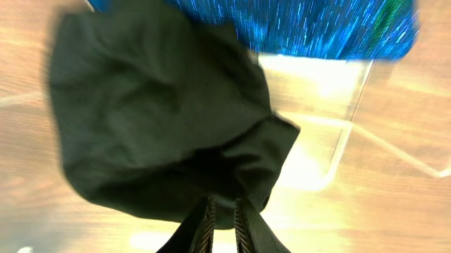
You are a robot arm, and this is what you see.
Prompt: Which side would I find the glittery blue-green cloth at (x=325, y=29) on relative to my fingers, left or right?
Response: It's right for the glittery blue-green cloth at (x=325, y=29).

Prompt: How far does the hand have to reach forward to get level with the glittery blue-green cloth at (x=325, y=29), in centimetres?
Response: Still 8.9 cm.

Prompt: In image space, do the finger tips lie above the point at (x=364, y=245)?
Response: Yes.

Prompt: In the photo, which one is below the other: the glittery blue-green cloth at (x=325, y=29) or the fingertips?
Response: In the photo, the fingertips are below the glittery blue-green cloth at (x=325, y=29).

